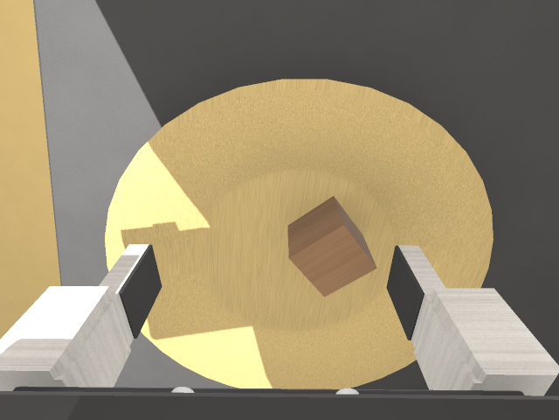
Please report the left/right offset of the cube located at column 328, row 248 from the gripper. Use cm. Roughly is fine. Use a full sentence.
In the left-right direction, the cube located at column 328, row 248 is displaced from the claw by 2 centimetres right.
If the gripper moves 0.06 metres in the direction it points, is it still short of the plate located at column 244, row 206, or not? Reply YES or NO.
NO
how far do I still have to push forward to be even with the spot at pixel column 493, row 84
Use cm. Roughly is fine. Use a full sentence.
In the pointing direction, the distance still to close between the jaws and the spot at pixel column 493, row 84 is 4 centimetres.
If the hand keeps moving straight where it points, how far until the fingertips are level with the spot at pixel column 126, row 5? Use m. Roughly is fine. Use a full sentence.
In the pointing direction, the distance still to close between the jaws and the spot at pixel column 126, row 5 is 0.04 metres.
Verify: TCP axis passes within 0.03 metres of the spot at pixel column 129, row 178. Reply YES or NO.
NO
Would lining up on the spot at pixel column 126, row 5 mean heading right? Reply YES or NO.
NO
